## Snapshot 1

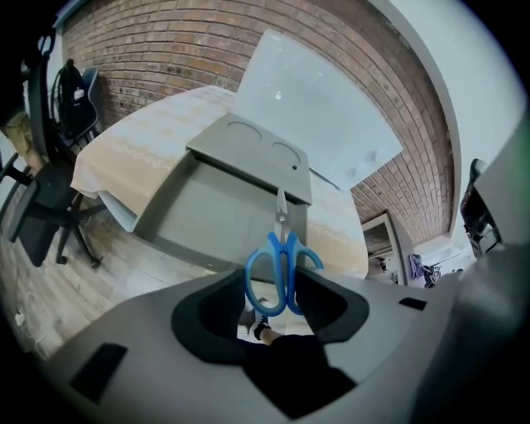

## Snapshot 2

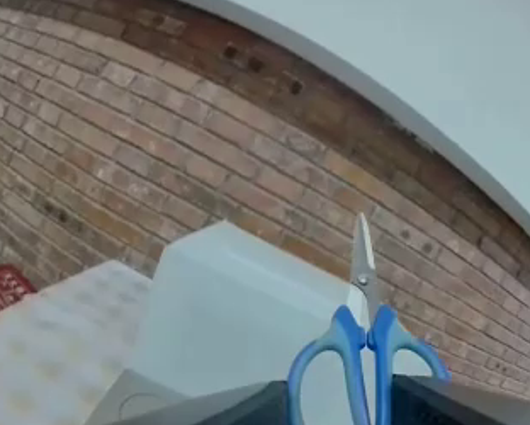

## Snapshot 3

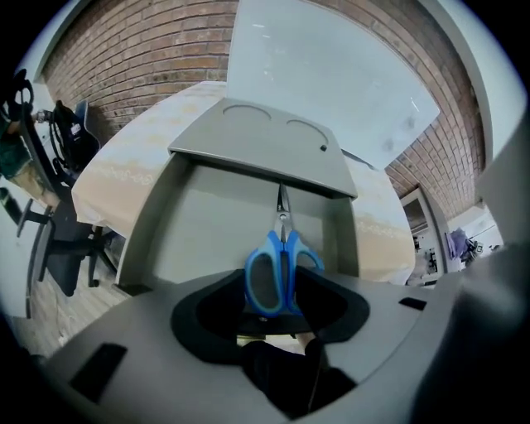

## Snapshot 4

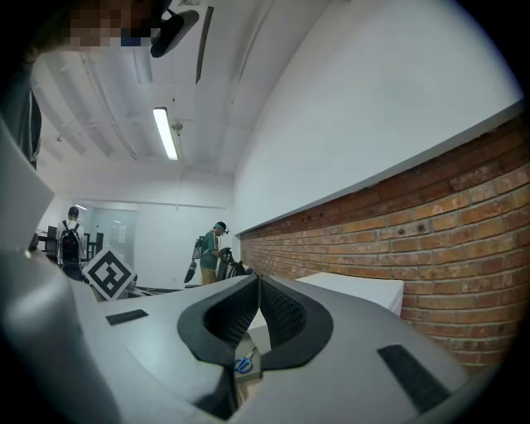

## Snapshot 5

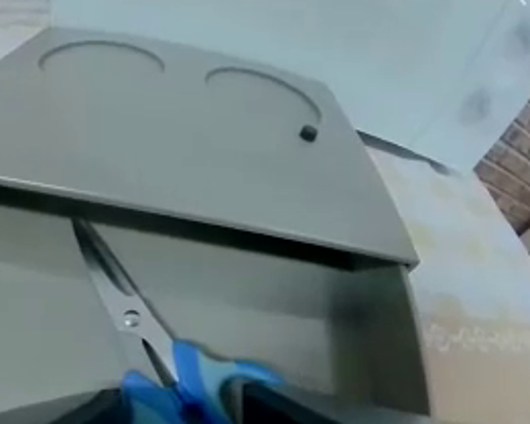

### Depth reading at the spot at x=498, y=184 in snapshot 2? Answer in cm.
48.5 cm

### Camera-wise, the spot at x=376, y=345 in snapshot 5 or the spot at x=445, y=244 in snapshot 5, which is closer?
the spot at x=376, y=345 in snapshot 5

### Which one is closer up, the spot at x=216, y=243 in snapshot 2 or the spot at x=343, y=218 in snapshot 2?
the spot at x=216, y=243 in snapshot 2

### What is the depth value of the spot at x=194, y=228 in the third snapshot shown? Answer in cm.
12.5 cm

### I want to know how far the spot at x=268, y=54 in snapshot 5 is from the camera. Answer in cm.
24.8 cm

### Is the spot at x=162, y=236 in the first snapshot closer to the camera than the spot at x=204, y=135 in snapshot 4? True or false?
true

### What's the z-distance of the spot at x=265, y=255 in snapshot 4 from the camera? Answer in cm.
160.5 cm

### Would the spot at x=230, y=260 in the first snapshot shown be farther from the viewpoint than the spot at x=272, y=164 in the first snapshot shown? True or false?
false

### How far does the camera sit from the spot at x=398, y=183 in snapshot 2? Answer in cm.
63.1 cm

